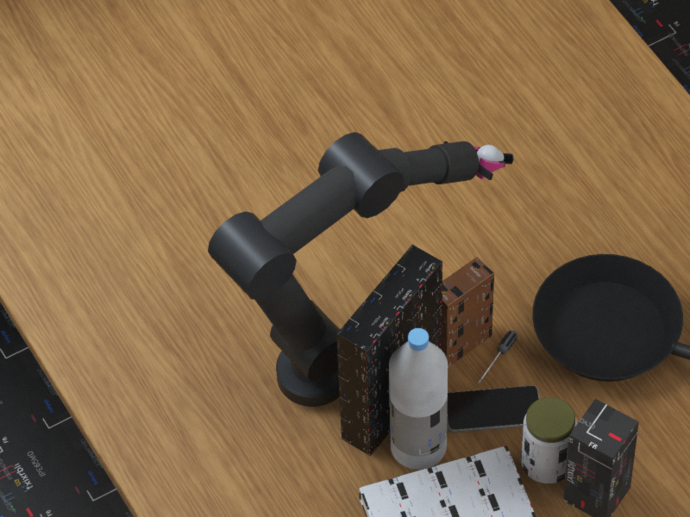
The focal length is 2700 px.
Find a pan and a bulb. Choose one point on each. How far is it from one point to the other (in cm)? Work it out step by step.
Pan: at (608, 317), depth ~ 434.6 cm
Bulb: at (494, 154), depth ~ 418.3 cm
Gap across the image ~ 32.0 cm
Depth gap = 434.6 - 418.3 = 16.3 cm
Distance = sqrt(gap across the image**2 + depth gap**2) = sqrt(32.0**2 + 16.3**2) = 35.9 cm
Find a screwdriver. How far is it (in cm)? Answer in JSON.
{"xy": [503, 347], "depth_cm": 430.2}
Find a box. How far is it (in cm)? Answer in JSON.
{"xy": [600, 460], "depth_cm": 399.8}
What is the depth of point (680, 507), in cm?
414.9
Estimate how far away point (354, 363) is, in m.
4.02
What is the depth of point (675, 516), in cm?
413.9
